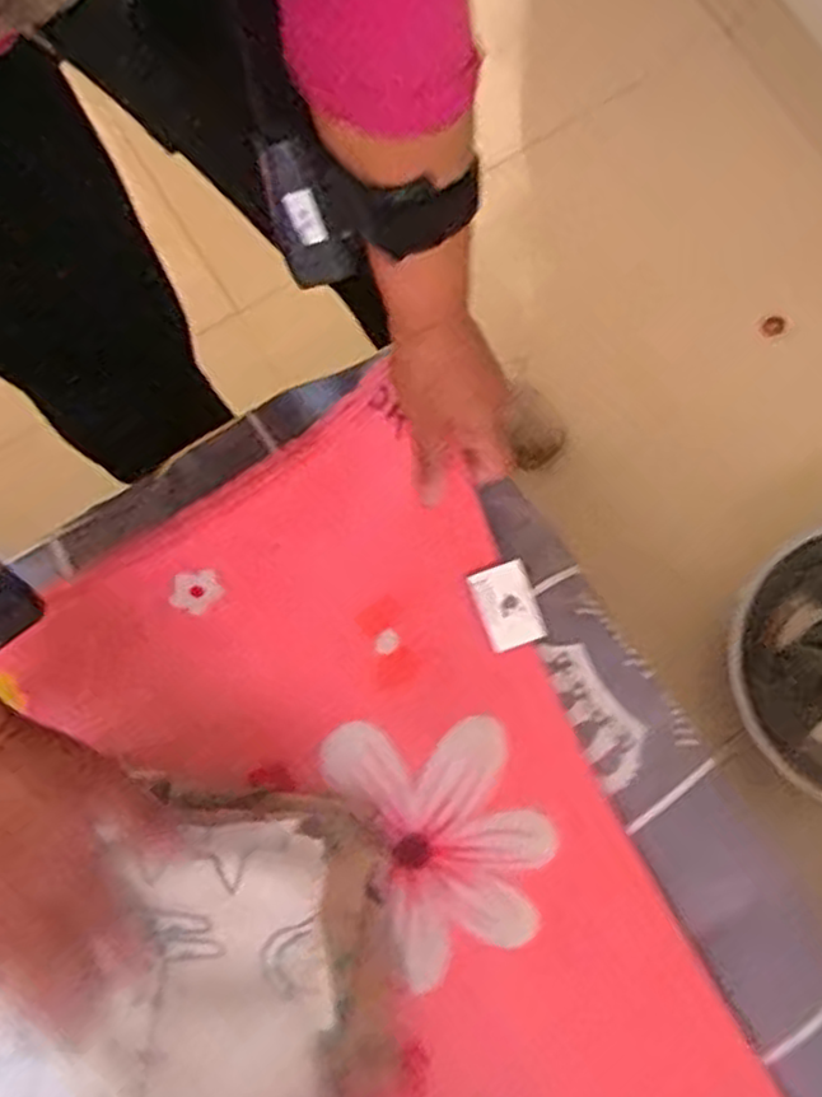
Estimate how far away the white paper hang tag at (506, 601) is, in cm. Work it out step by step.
Opposite edges: (493, 566), (520, 648)
Real size: about 5.3 cm
Size in pixels = sqrt((520 - 493)^2 + (648 - 566)^2) = 86 px
Focal length: about 850 px
Depth = focal length * real size / size in pixels = 850 * 5.3 / 86 = 52.4 cm
